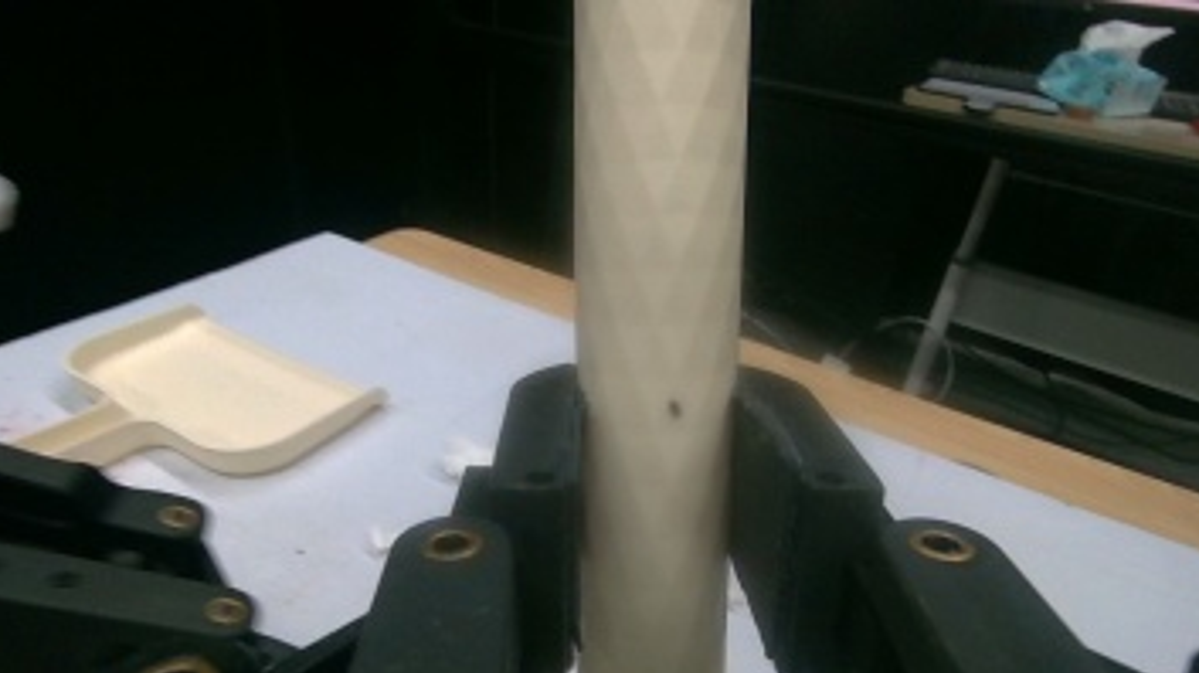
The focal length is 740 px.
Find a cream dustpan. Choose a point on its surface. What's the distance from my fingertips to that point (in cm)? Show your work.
Where the fingertips would meet: pixel (651, 450), depth ≈ 11.2 cm
Cream dustpan: pixel (195, 392), depth ≈ 43.4 cm
Forward = object depth - fingertip depth = 43.4 - 11.2 = 32.2 cm
Right of the fingertips ≈ -24.3 cm
Down from the fingertips ≈ -1.5 cm
Total distance = √(forward² + right² + down²) = √(32.2² + (-24.3)² + (-1.5)²) = 40.4 cm
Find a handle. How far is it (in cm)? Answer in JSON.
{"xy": [100, 433], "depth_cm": 36.6}
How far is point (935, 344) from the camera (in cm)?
161.2
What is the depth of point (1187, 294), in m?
1.379
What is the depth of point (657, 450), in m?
0.093
